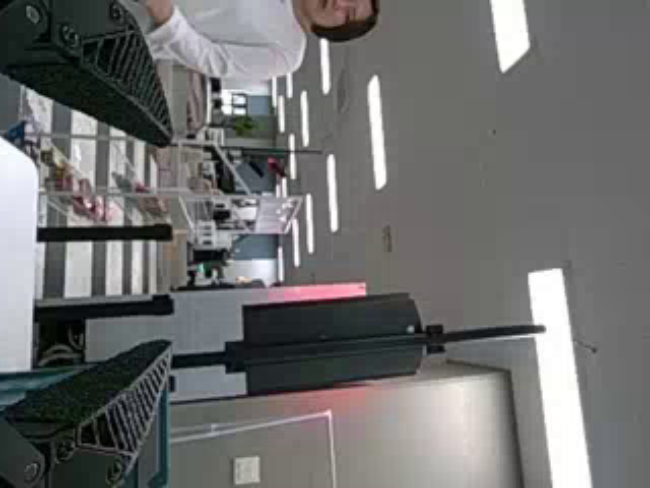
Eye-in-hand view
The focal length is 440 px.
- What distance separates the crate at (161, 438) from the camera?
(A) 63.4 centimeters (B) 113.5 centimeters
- A
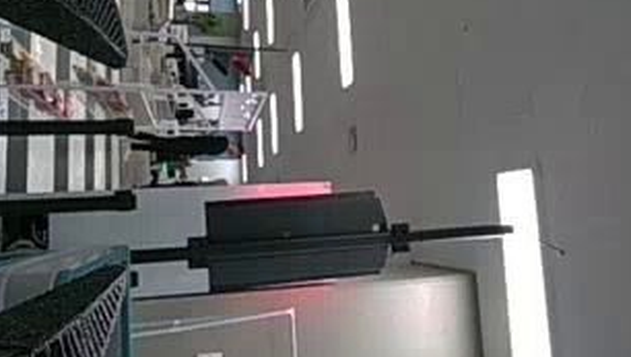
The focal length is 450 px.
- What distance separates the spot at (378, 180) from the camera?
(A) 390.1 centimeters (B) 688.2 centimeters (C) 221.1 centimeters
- A
